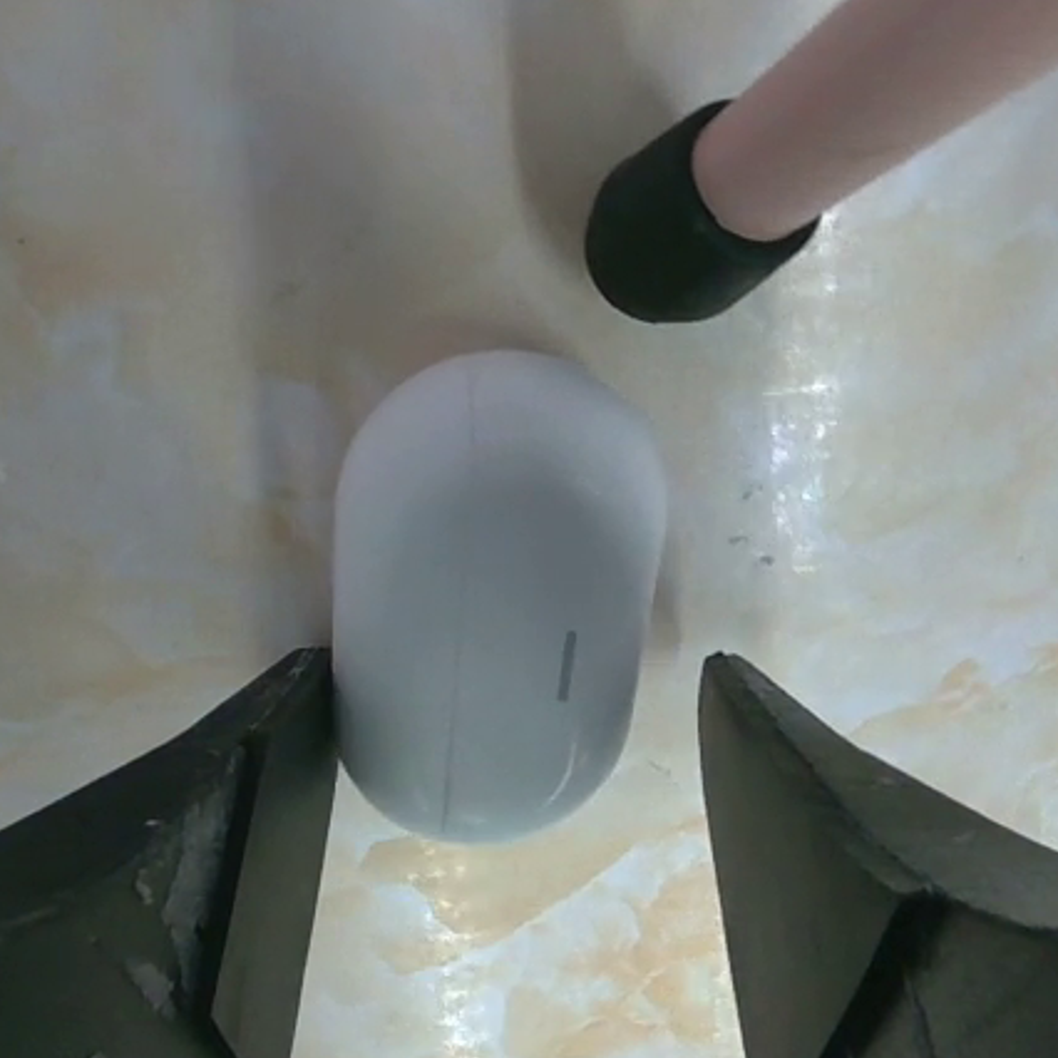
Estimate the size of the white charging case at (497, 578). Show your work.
Actual size: about 6.1 cm
Opposite edges: (486, 839), (508, 353)
Size in the image = sqrt((508 - 486)^2 + (839 - 353)^2) = 486 px
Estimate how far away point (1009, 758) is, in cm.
17.9
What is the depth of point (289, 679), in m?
0.129
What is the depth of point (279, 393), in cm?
13.3
